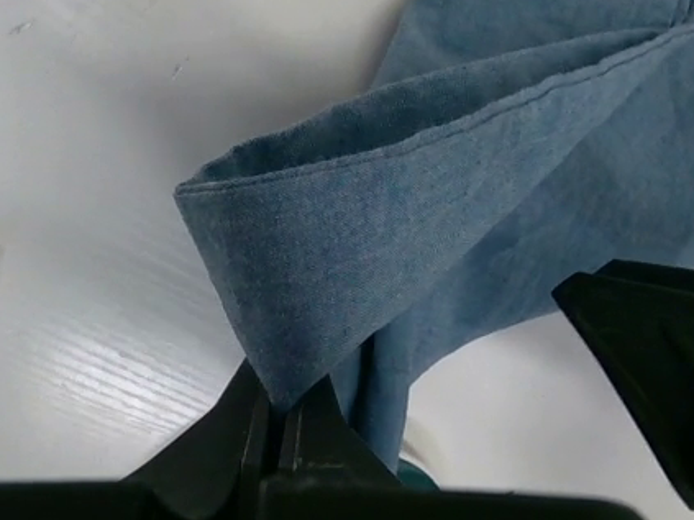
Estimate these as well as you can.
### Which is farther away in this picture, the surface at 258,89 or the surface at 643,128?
the surface at 643,128

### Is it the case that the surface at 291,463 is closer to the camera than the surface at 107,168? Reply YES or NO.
YES

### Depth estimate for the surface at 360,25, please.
244 millimeters

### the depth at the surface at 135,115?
219 millimeters

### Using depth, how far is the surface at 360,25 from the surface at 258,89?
45 millimeters

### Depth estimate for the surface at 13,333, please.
227 millimeters

